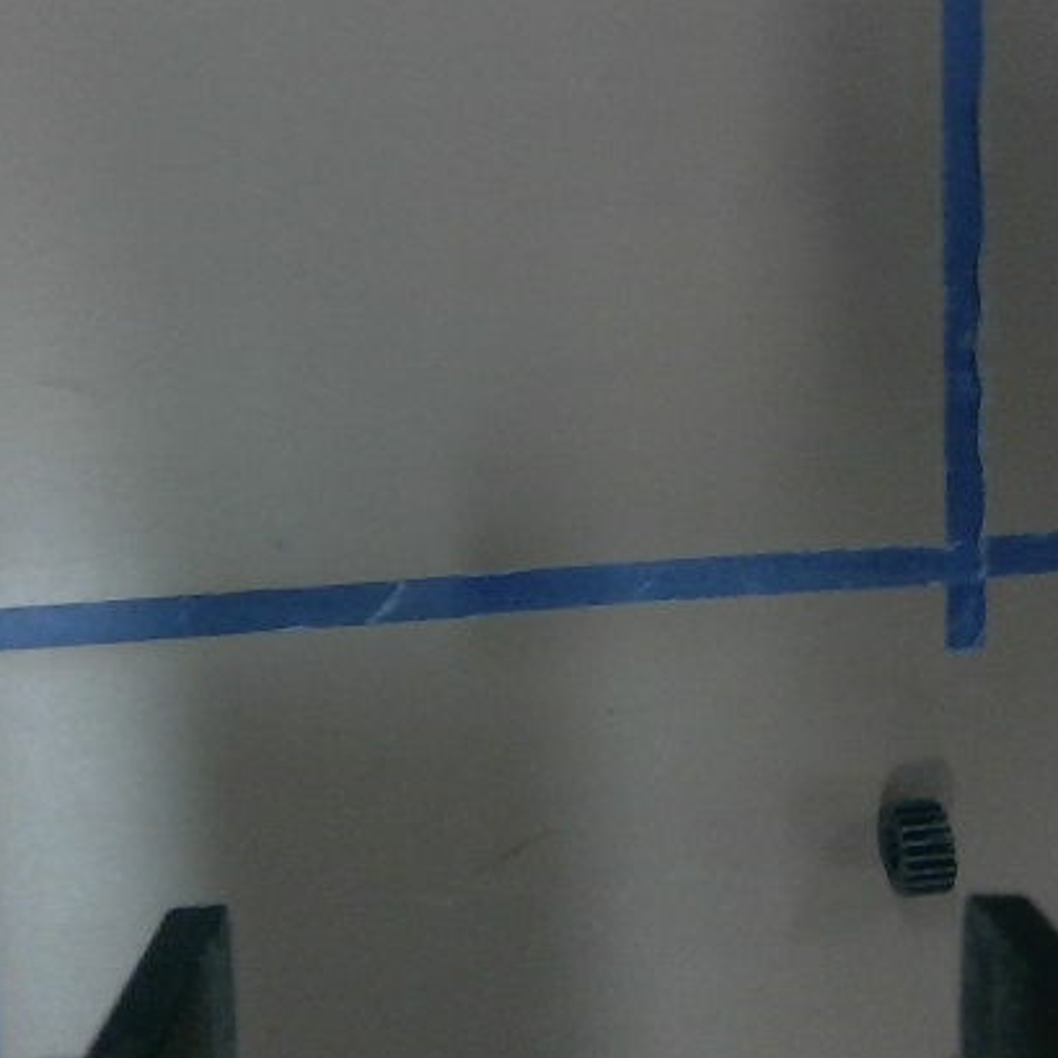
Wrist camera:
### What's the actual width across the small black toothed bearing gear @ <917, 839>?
Best guess: 17 millimetres.

